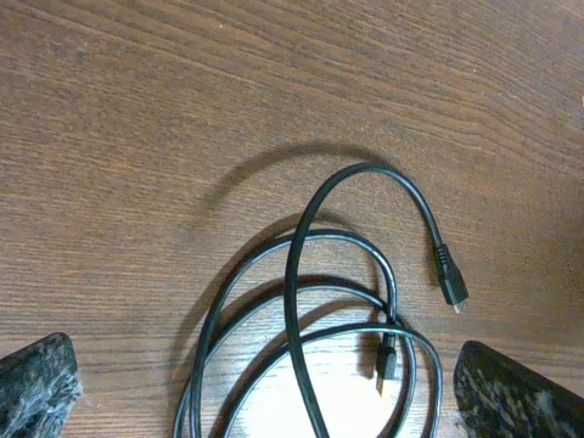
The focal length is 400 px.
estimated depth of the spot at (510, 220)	29 centimeters.
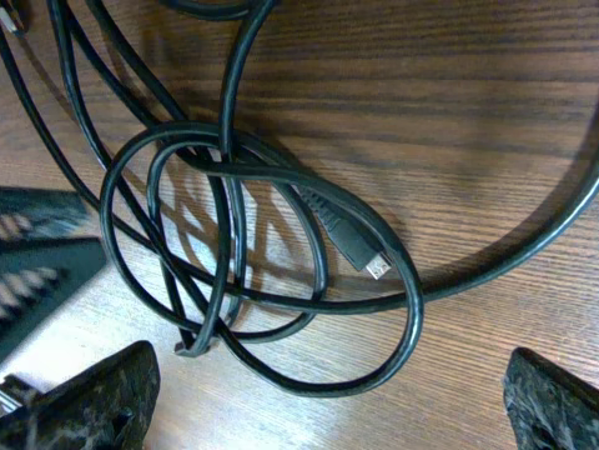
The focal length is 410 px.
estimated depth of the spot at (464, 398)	16 centimeters.
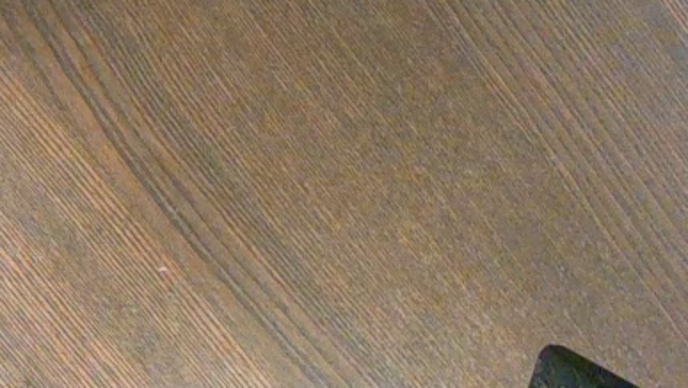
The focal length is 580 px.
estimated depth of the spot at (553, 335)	31 centimeters.
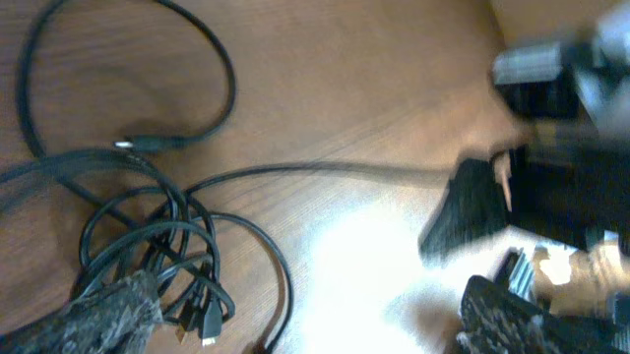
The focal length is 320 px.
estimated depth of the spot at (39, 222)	21 centimeters.
